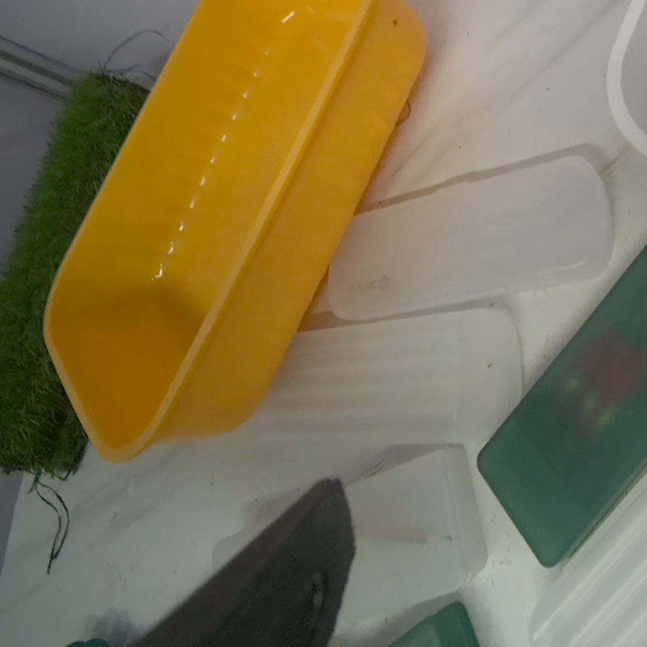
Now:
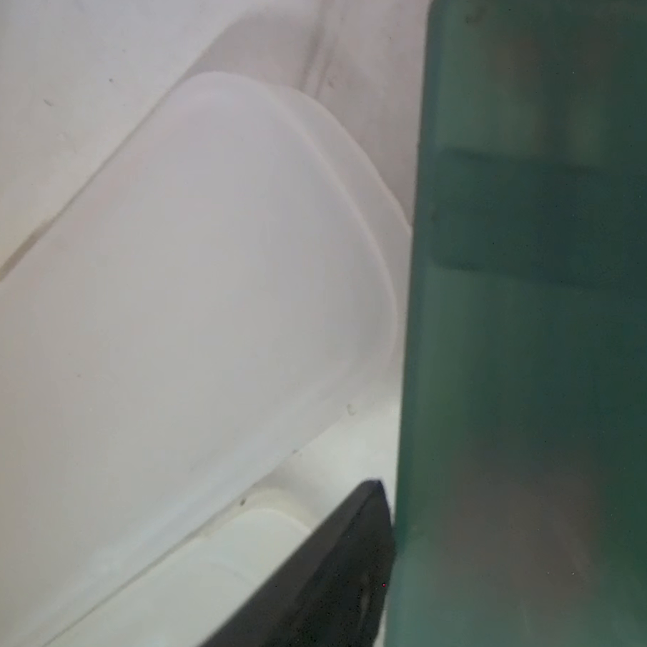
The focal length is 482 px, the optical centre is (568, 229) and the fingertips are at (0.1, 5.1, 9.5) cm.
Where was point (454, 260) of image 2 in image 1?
out of view
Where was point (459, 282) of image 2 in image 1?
out of view
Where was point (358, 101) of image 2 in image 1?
[615, 189]
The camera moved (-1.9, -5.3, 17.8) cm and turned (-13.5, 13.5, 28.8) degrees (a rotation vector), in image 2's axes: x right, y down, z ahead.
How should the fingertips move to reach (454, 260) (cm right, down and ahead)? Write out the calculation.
Match in image 1: out of view, so can't triangulate
Depth ≈ 8.3 cm
Right of the camera = (x - centre x) × depth / focal length = (454 - 568) × 8.3 / 482 = -2.0 cm
Down from the camera = (y - centre y) × depth / focal length = (260 - 229) × 8.3 / 482 = 0.5 cm
From the fingertips = (right, down, depth) - fingertips = (-2.0, 0.5, 8.3) - (0.1, 5.1, 9.5) = (-2.1, -4.6, -1.2) cm
If I closed now, would that point be between the fingertips? no
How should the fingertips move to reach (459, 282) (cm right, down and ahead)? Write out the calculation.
Match in image 1: out of view, so can't triangulate
Depth ≈ 8.3 cm
Right of the camera = (x - centre x) × depth / focal length = (459 - 568) × 8.3 / 482 = -1.9 cm
Down from the camera = (y - centre y) × depth / focal length = (282 - 229) × 8.3 / 482 = 0.9 cm
From the fingertips = (right, down, depth) - fingertips = (-1.9, 0.9, 8.3) - (0.1, 5.1, 9.5) = (-2.0, -4.2, -1.2) cm
If I closed now, would that point be between the fingertips? no
